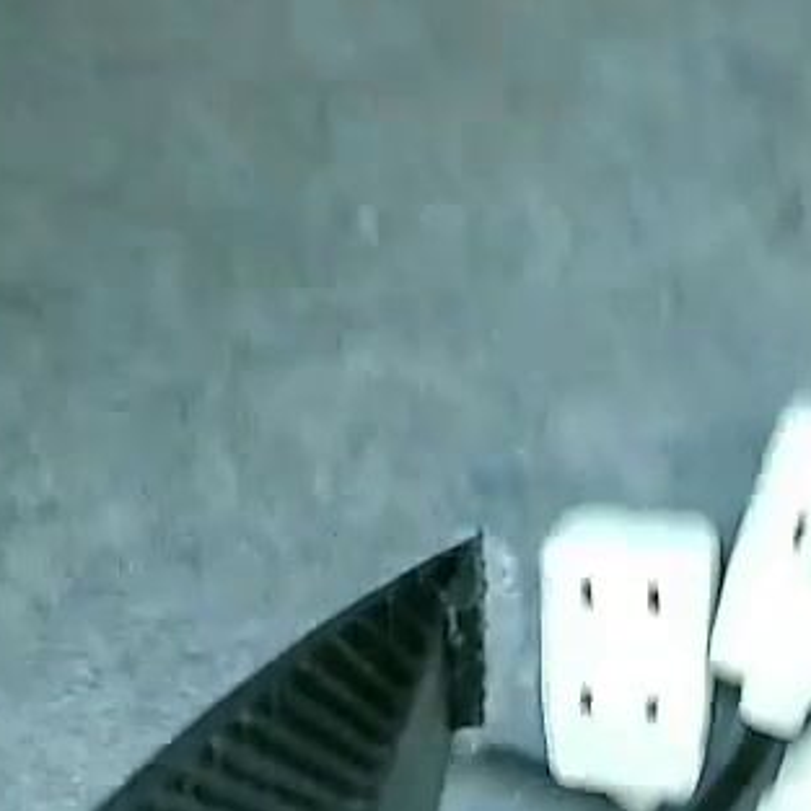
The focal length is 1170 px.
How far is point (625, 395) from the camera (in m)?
0.218
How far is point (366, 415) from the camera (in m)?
0.231
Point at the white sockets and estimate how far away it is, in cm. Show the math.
Pixel: (630, 643)
Opposite edges: (541, 655), (709, 666)
Apparent size = sqrt((709 - 541)^2 + (666 - 655)^2) = 168 px
Actual size ≈ 3.0 cm
Distance from the camera = focal length * actual size / apparent size = 1170 * 3.0 / 168 = 20.9 cm
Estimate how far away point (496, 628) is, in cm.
23.0
